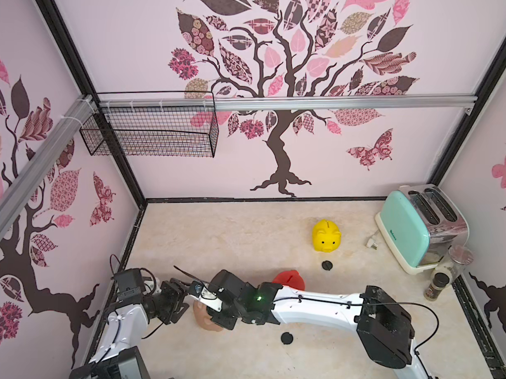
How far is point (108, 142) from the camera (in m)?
1.027
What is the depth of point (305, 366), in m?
0.827
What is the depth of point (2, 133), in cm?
62.9
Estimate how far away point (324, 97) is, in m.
0.958
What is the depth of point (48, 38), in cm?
76.5
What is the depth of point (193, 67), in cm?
87.4
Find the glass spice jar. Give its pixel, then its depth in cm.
(457, 257), 87.6 cm
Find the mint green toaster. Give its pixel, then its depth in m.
(419, 226), 0.922 m
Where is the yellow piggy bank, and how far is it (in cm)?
(327, 238), 101.8 cm
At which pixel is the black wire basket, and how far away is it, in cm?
(193, 134), 84.3 cm
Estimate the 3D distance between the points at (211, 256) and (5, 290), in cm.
55.7
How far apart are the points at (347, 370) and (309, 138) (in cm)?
76.2
